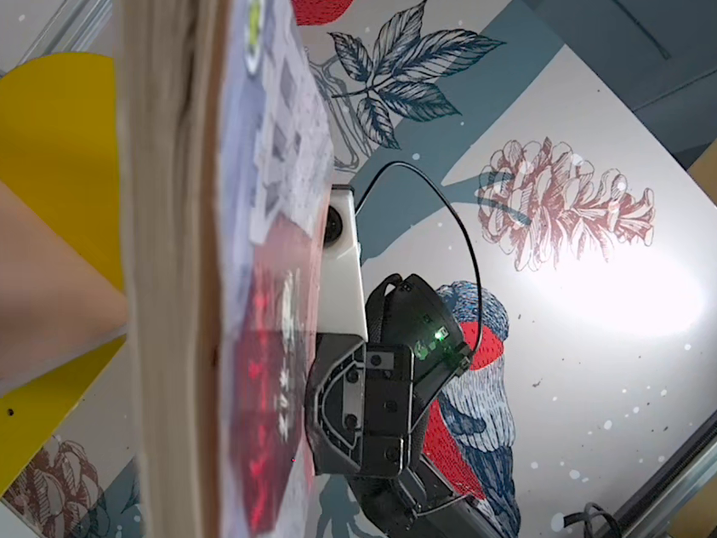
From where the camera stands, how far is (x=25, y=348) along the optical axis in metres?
0.266

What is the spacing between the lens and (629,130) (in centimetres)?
79.2

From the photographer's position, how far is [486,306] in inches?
31.52

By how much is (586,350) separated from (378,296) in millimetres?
521

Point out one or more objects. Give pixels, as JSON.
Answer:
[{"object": "book", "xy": [194, 358]}]

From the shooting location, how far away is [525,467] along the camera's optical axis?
32.50 inches

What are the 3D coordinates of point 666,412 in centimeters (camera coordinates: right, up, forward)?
(42.7, -19.3, 84.1)

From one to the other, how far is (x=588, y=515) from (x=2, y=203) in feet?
2.338

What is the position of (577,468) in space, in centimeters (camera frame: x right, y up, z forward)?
(30.8, -26.9, 83.4)

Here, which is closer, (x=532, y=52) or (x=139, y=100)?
(x=139, y=100)

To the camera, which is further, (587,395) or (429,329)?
(587,395)

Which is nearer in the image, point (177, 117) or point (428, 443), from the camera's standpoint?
point (177, 117)

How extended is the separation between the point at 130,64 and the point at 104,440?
84.7cm

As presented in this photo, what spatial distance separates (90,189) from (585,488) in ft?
2.475

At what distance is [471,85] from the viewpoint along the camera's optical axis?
782 mm

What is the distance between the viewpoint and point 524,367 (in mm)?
813

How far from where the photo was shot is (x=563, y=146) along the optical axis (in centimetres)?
79.1

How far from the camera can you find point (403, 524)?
15.69 inches
